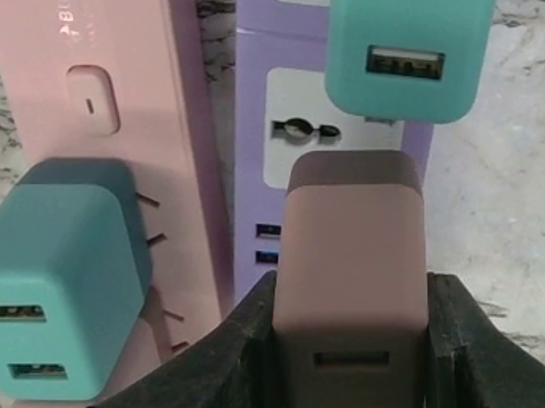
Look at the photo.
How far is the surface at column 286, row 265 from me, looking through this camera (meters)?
Approx. 0.121 meters

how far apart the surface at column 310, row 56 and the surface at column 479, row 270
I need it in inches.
Approx. 4.2 inches

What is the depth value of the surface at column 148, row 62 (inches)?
Approx. 6.6 inches

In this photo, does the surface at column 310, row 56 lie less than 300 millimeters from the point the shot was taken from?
Yes

